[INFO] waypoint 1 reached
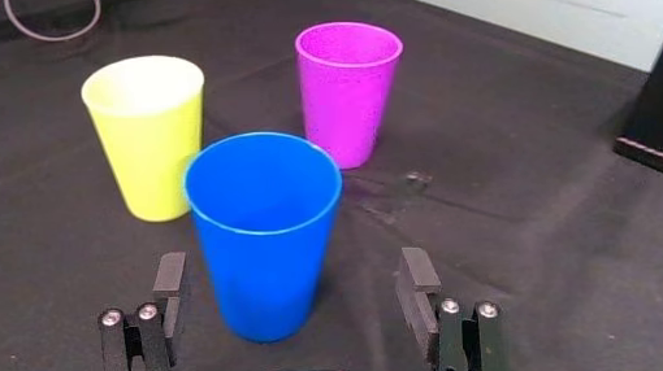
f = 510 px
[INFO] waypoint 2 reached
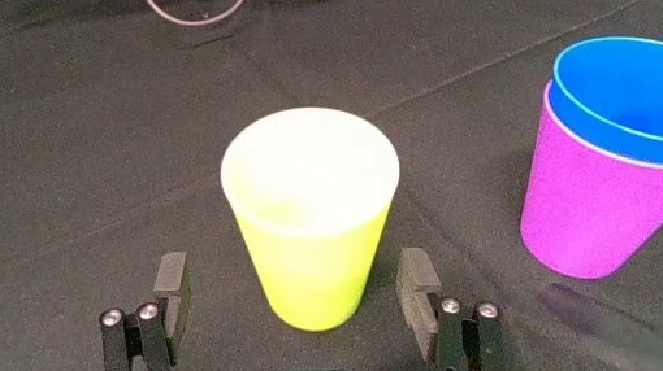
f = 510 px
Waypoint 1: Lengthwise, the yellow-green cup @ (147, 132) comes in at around 96 mm.
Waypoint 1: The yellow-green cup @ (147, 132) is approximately 54 mm in width.
